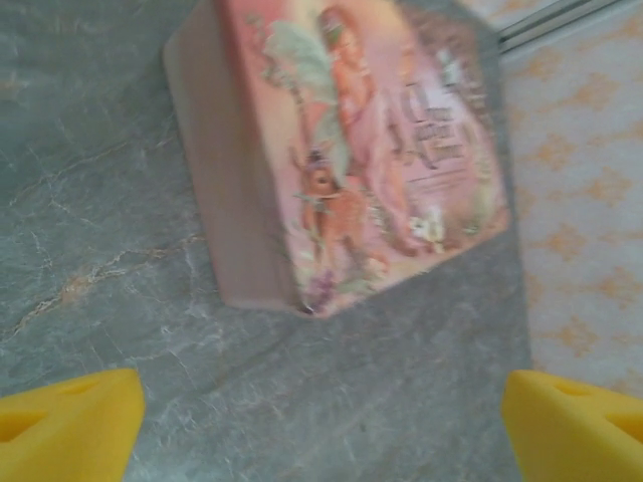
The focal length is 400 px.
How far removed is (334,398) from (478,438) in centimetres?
23.9

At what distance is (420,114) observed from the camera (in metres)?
0.27

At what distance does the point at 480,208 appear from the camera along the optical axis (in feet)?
1.03

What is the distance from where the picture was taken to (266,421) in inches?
10.42

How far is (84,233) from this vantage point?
0.20 meters

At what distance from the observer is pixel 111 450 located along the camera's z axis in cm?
8.2

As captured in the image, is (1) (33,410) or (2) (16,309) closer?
(1) (33,410)

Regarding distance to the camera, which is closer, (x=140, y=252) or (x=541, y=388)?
(x=541, y=388)

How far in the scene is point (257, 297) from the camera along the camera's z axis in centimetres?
21.8

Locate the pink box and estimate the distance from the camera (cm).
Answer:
[342, 151], 21.4 cm

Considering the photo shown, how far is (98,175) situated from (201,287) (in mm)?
85

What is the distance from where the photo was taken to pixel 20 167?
0.620 feet

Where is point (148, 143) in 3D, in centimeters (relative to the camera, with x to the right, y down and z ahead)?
(-9.9, -5.8, 23.1)

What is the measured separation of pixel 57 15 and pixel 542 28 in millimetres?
665

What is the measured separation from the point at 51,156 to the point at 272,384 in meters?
0.19

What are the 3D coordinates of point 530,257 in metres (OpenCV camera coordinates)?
(0.347, 0.025, 0.636)

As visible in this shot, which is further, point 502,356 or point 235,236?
point 502,356

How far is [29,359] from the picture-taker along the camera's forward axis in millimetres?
184
